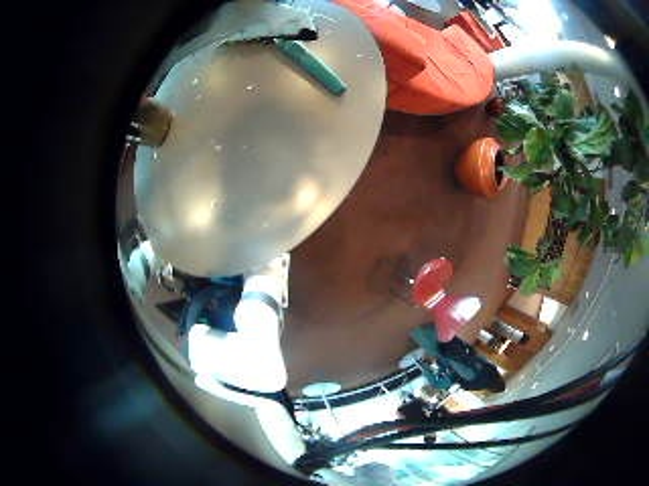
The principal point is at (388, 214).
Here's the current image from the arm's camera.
> Is the surface at (284,203) or the round pot at (481,167) the nearer one?
The surface at (284,203).
> Between the small stool at (433,280) and the surface at (335,191), which is further from where the shot was taken?
The small stool at (433,280).
> How far into the scene is the surface at (325,241), counting from the camera? Round it.
4ft.
> For this image, determine the depth of the surface at (420,312). Round it.
6ft.
> From the camera, how far is the surface at (481,211)? Round it.
7ft.
> Is the surface at (418,270) or is the surface at (337,318) the farther one from the camera?
The surface at (418,270).
